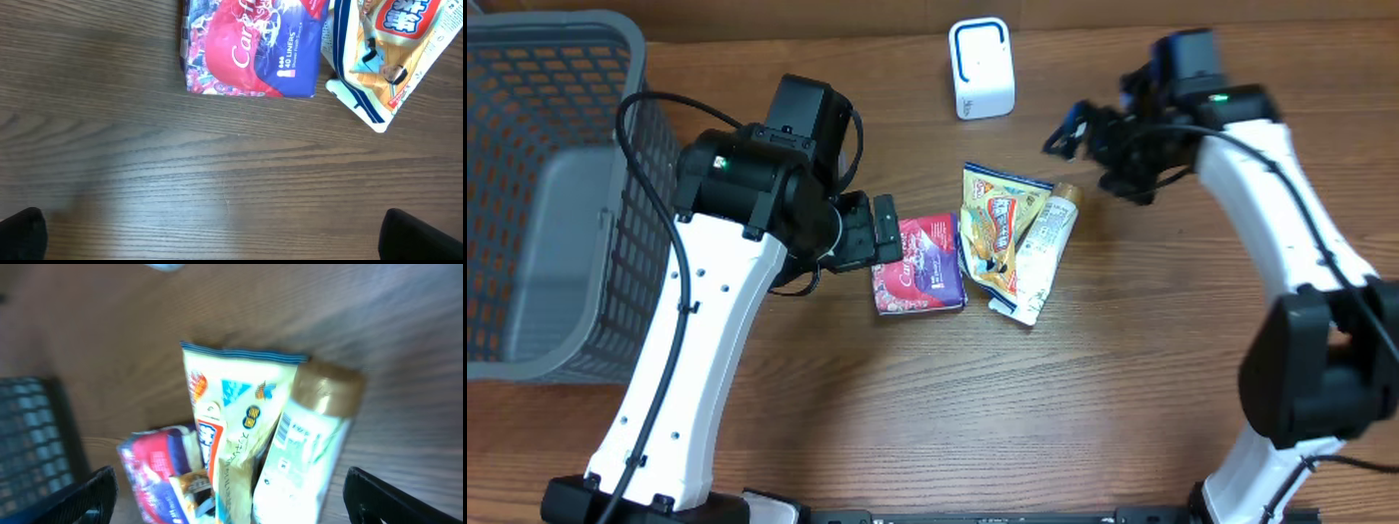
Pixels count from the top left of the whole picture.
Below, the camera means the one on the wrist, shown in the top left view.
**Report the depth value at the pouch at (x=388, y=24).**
About 28.0 centimeters

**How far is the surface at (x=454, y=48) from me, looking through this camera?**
About 36.5 centimeters

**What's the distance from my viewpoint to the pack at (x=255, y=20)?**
About 25.0 centimeters

